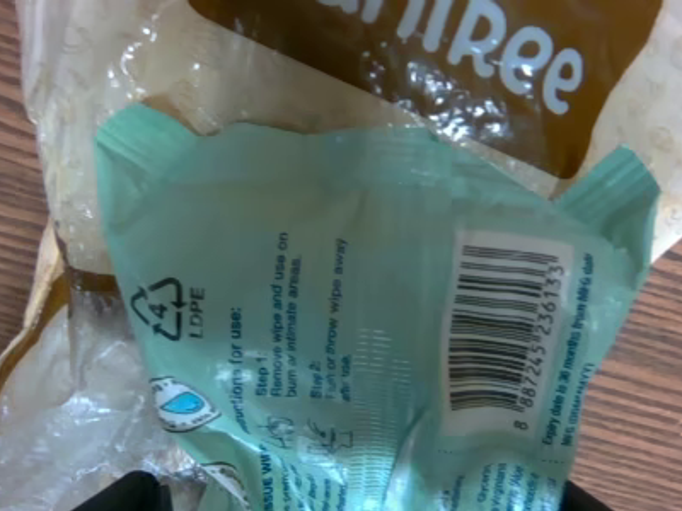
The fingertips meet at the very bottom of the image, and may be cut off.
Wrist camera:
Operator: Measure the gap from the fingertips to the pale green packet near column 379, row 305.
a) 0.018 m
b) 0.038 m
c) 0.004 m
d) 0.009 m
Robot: b
